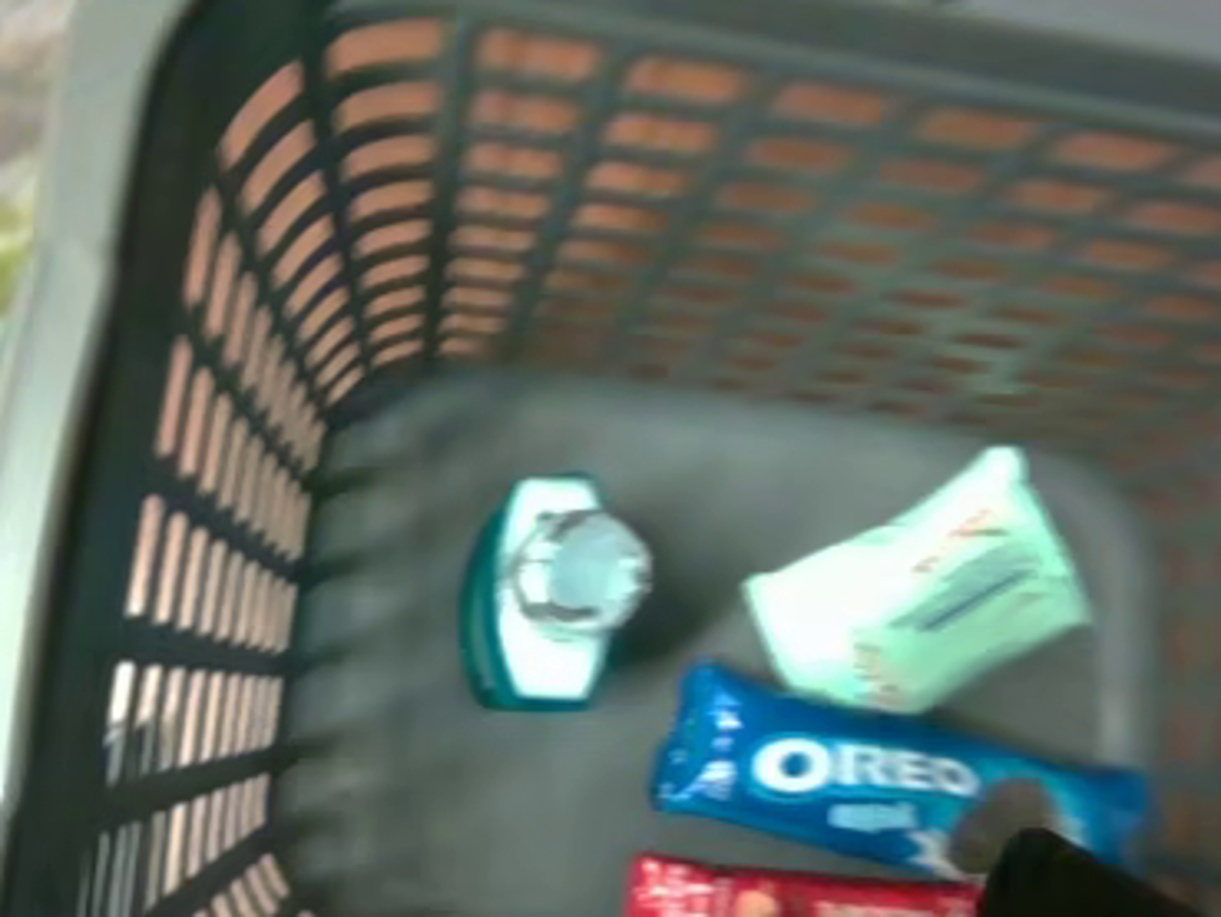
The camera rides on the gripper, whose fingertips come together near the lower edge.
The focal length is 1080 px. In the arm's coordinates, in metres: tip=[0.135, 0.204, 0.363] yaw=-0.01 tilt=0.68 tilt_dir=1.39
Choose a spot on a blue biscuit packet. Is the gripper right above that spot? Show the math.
Blue biscuit packet: pixel (871, 786)
Spot straight below the gripper: (343, 771)
Gap right in the image ≈ 0.202 m
Gap up in the image ≈ -0.004 m
Image right, in the arm's axes = (cos(yaw), sin(yaw)) = (cos(-0.01), sin(-0.01)) = (1.000, -0.010)
Image up, in the arm's axes = (-sin(yaw), cos(yaw)) = (0.010, 1.000)
Move = gap right × image right + gap up × image up = 0.202 × (1.000, -0.010) + (-0.004) × (0.010, 1.000) = (0.202, -0.006) m
Goal = tip + move = (0.135, 0.204) + (0.202, -0.006) = (0.337, 0.198) m
Length of the move = √(0.202² + (-0.006)²) = 0.202 m
Lined up (within 0.02 m)? 0.202 ≥ 0.02, so no
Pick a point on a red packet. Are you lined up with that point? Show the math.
Red packet: pixel (696, 905)
Spot straight below the gripper: (343, 771)
Gap right in the image ≈ 0.138 m
Gap up in the image ≈ -0.050 m
Image right, in the arm's axes = (cos(yaw), sin(yaw)) = (cos(-0.01), sin(-0.01)) = (1.000, -0.010)
Image up, in the arm's axes = (-sin(yaw), cos(yaw)) = (0.010, 1.000)
Move = gap right × image right + gap up × image up = 0.138 × (1.000, -0.010) + (-0.050) × (0.010, 1.000) = (0.138, -0.051) m
Goal = tip + move = (0.135, 0.204) + (0.138, -0.051) = (0.273, 0.153) m
Length of the move = √(0.138² + (-0.051)²) = 0.147 m
Lined up (within 0.02 m)? 0.147 ≥ 0.02, so no
